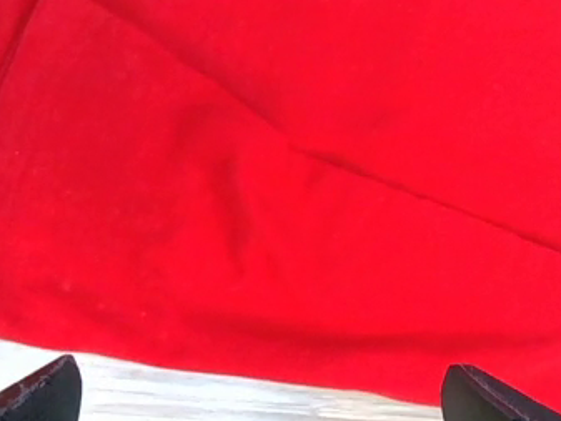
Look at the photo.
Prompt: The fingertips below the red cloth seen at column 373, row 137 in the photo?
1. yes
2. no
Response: 1

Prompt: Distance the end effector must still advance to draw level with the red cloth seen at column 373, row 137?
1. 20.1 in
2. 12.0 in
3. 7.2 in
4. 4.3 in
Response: 3

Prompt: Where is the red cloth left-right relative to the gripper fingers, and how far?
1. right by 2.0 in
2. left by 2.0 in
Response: 1

